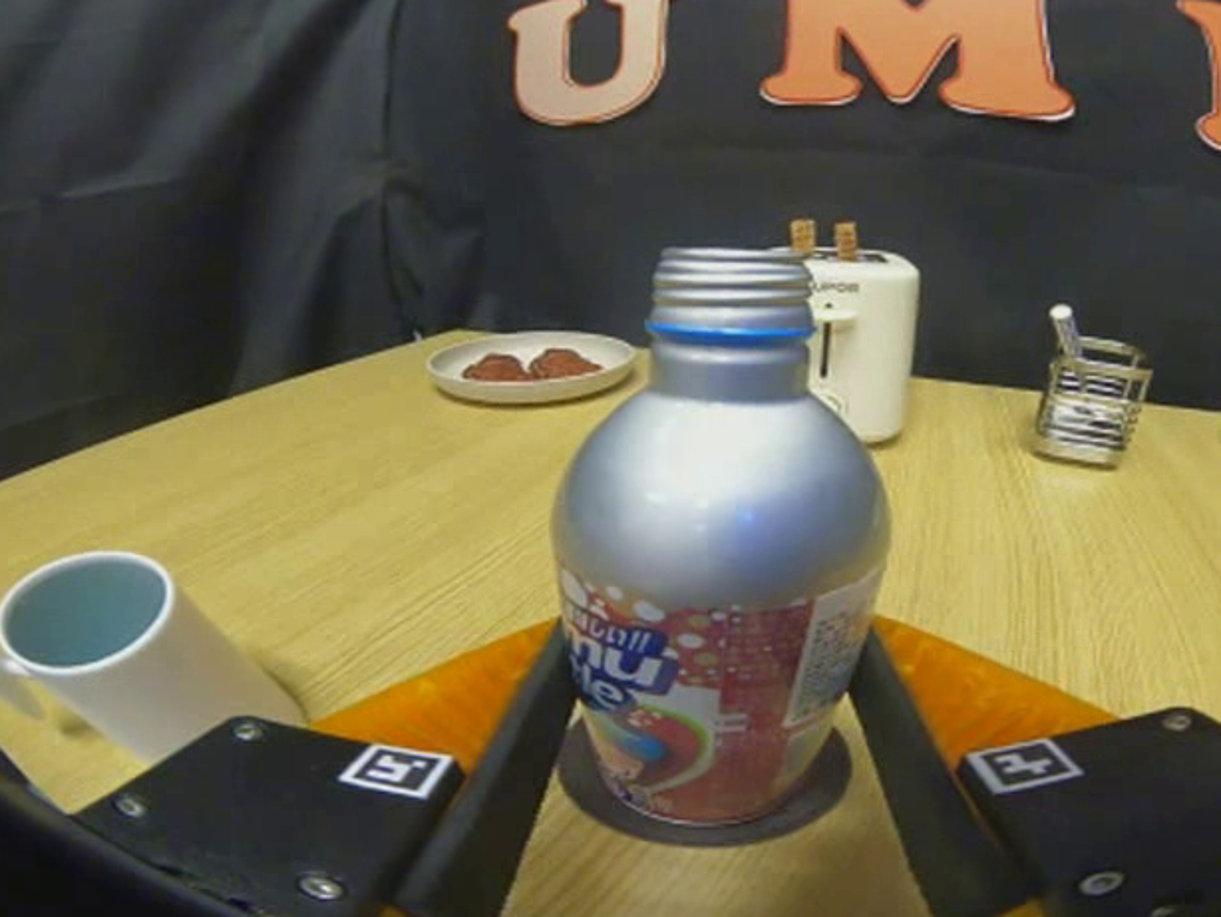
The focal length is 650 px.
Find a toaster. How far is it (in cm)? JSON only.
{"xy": [866, 343], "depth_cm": 46.7}
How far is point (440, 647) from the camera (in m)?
0.24
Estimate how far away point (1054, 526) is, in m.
0.35
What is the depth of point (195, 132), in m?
0.64
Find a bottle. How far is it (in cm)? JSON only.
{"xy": [718, 559], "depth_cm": 9.2}
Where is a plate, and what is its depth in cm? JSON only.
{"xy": [529, 363], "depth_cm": 62.5}
